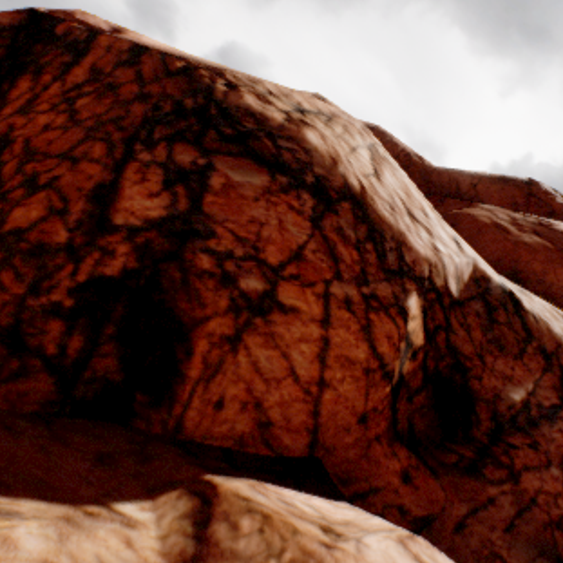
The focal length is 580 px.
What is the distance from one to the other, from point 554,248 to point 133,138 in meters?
13.4

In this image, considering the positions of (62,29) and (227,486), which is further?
(62,29)

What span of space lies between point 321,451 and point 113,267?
402cm

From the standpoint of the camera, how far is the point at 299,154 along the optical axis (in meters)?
9.42

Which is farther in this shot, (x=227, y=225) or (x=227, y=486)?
(x=227, y=225)

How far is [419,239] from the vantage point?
10.1 m

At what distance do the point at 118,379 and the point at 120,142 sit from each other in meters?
3.32

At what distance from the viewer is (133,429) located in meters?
8.33

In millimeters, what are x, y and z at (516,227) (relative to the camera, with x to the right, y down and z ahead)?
(7855, -1803, 18217)

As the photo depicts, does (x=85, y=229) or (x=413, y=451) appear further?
(x=413, y=451)

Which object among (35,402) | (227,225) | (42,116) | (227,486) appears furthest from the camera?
(42,116)

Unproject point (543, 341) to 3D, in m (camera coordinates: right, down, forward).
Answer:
(5.45, 1.24, 11.49)

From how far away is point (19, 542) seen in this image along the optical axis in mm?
5836

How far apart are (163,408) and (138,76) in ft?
16.3

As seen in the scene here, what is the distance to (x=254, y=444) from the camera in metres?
8.69

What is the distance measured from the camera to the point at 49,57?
10.2m

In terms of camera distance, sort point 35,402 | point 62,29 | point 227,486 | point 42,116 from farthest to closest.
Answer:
point 62,29, point 42,116, point 35,402, point 227,486

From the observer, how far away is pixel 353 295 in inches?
357

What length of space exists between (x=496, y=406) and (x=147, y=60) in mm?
8508

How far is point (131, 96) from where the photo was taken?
9.06 metres

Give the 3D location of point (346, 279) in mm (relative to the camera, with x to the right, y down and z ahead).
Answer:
(1064, -58, 9132)

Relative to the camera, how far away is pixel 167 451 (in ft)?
25.9

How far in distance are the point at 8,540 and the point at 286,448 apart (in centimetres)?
386
